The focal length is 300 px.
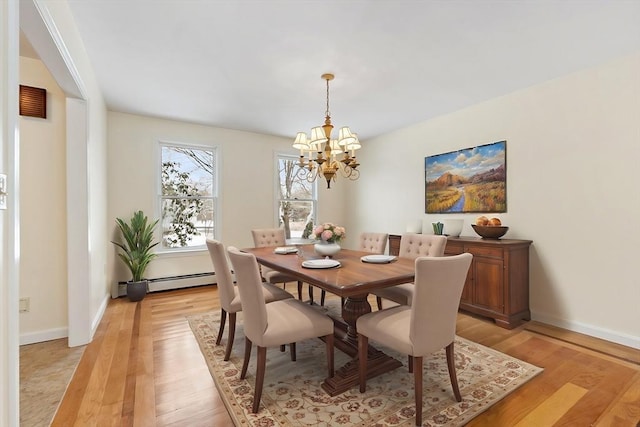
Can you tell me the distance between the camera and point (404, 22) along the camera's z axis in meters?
2.18

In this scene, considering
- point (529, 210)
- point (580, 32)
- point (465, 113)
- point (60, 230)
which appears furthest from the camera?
point (465, 113)

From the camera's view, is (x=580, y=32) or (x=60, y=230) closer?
(x=580, y=32)

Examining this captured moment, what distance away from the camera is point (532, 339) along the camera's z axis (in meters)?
2.75

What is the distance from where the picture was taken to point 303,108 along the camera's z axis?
3.91m

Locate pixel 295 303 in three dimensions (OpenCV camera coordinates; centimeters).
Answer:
(-19, 69, 227)

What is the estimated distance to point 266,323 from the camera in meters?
1.86

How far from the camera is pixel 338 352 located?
2.50 meters

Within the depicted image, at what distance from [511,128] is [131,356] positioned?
4.43 metres

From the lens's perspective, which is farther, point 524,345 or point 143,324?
point 143,324

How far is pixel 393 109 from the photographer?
3.97 meters

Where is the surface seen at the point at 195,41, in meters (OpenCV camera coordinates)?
(-1.01, -1.40, 2.41)

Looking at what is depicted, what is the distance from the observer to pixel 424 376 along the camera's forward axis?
83.7 inches

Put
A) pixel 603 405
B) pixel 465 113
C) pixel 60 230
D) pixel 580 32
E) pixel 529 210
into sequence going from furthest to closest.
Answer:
pixel 465 113 → pixel 529 210 → pixel 60 230 → pixel 580 32 → pixel 603 405

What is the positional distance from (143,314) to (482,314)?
3.81 metres

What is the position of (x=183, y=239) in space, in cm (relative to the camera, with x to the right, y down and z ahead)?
(-215, 41, 467)

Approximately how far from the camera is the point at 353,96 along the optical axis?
353 cm

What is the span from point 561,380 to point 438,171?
277 centimetres

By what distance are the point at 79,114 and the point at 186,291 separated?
2695 millimetres

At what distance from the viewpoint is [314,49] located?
2.51m

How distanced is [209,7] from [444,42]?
1817mm

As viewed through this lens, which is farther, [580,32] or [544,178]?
[544,178]

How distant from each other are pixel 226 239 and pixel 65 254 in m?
2.28
